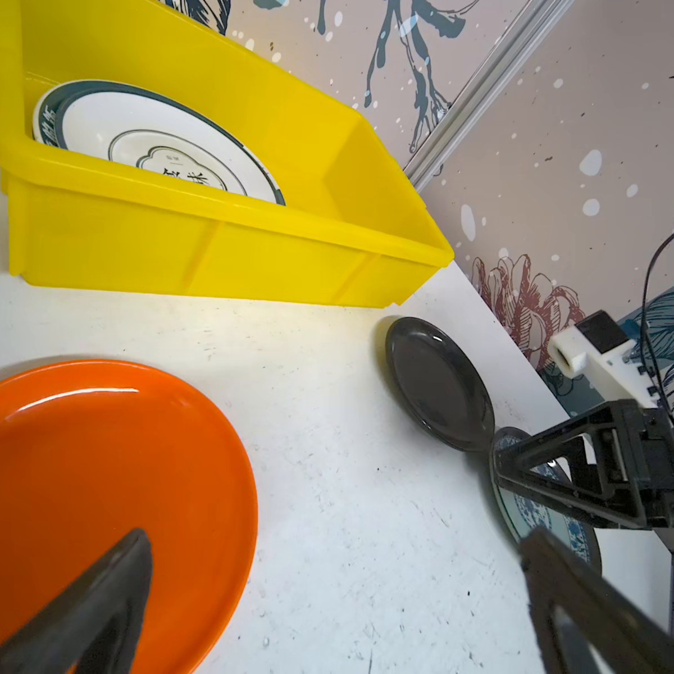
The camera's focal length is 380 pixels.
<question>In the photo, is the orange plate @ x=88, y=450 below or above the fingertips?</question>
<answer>Above</answer>
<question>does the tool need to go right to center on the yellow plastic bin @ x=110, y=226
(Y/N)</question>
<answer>N</answer>
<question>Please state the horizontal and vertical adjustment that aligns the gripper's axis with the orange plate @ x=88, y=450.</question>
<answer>5.0 inches to the left, 2.0 inches down</answer>
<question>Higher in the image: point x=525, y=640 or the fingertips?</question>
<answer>The fingertips</answer>
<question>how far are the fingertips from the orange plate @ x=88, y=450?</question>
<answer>6.3 inches</answer>
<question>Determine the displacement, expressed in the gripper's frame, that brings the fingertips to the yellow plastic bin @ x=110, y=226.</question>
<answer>4.9 inches to the left, 1.6 inches up, 5.9 inches forward</answer>
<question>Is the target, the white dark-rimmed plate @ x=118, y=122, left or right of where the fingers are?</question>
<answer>Left</answer>
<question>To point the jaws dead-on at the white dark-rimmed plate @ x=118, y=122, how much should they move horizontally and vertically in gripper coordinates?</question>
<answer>7.2 inches to the left, 3.5 inches up</answer>
